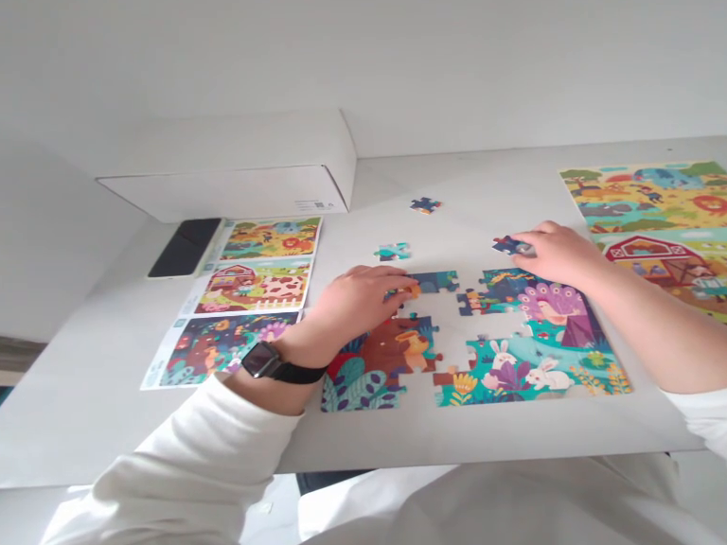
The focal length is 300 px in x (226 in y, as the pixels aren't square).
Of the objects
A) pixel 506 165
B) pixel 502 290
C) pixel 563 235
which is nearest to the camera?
pixel 563 235

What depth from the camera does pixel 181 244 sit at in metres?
0.60

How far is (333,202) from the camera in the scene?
1.832 ft

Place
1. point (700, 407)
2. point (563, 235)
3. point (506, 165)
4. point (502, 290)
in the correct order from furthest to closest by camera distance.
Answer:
point (506, 165) > point (502, 290) > point (563, 235) > point (700, 407)

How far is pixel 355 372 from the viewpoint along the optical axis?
37.6 cm

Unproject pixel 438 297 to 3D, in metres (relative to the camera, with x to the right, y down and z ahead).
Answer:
(0.107, 0.048, 0.414)

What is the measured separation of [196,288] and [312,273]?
0.18m

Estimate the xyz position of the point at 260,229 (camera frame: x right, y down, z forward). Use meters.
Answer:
(-0.176, -0.101, 0.599)

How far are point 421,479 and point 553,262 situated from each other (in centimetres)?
40.8

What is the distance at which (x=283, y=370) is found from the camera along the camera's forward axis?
1.032 ft

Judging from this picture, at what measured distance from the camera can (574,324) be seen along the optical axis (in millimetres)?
336

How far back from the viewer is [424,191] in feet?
1.88

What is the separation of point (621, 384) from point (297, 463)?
379 mm

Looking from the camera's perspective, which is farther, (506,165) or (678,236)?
(506,165)

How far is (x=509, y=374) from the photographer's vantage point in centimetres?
32.2

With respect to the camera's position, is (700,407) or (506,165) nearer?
(700,407)

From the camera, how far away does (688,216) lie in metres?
0.39

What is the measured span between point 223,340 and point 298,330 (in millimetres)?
170

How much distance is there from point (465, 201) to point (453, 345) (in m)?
0.35

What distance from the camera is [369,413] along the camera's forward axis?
0.34m

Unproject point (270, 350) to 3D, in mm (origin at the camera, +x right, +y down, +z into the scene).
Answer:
(-87, 102, 322)

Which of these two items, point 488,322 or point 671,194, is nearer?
point 488,322

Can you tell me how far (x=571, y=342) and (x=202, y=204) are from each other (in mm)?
653
